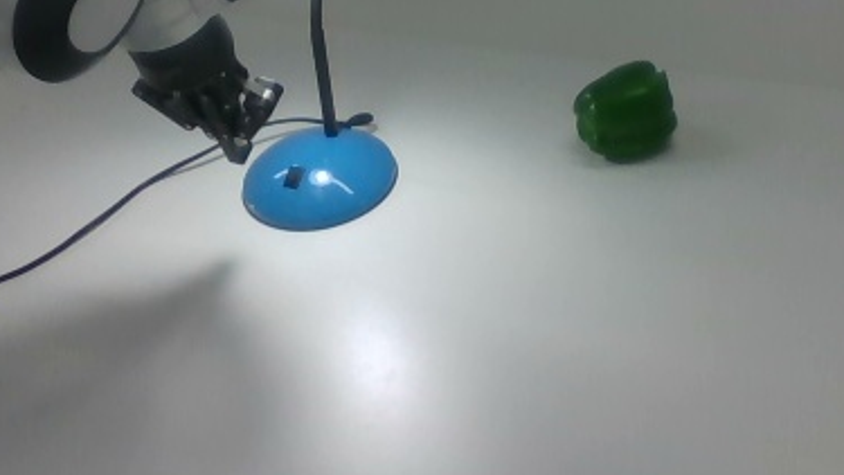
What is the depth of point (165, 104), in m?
1.087
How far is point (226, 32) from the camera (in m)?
1.021
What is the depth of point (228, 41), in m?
1.021
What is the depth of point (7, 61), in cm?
84.3
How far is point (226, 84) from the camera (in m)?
1.030
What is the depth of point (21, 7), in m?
0.822
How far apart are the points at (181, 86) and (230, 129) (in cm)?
8.6
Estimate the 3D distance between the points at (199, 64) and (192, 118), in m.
0.090
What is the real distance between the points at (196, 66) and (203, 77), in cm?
1.3
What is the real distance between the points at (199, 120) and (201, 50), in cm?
9.8
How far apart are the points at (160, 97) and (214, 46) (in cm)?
10.7
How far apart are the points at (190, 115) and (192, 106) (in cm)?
1.3
